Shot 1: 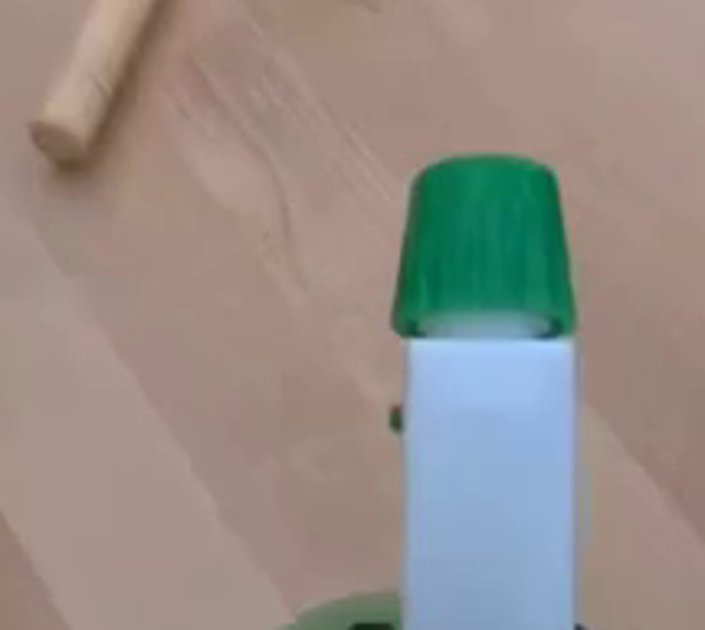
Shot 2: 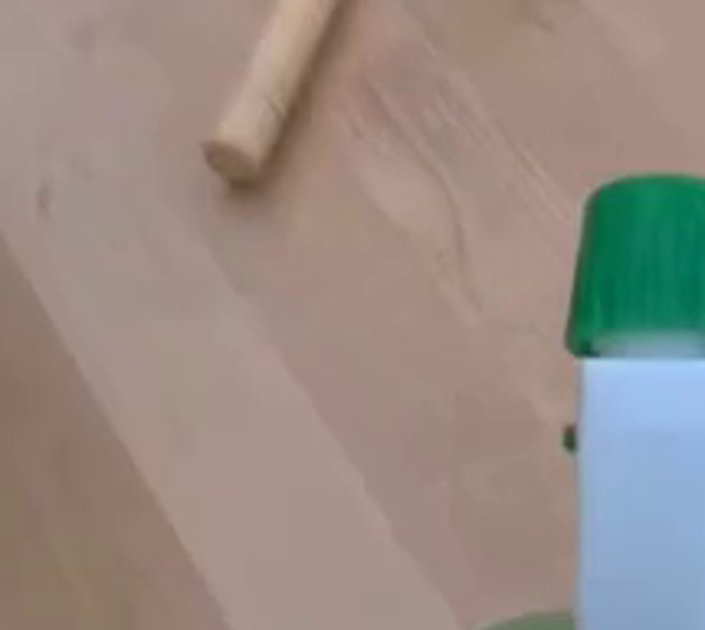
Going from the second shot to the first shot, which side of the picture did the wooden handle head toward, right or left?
left

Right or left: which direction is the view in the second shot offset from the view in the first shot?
left

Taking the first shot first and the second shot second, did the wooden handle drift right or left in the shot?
right

